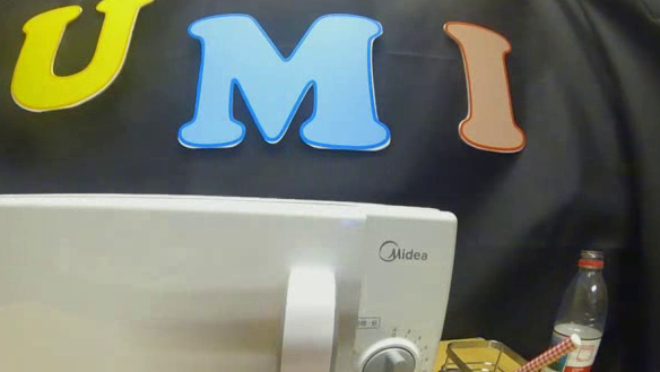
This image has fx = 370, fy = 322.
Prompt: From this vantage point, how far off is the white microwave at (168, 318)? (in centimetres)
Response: 13.4 centimetres

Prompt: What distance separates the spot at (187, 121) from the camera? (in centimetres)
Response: 54.9 centimetres

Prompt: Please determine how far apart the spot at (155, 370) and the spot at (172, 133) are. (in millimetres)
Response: 484 millimetres

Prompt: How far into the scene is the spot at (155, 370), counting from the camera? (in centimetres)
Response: 13.2 centimetres

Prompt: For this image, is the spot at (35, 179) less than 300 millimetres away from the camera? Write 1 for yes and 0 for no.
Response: 0

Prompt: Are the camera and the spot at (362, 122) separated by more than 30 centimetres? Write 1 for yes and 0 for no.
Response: 1

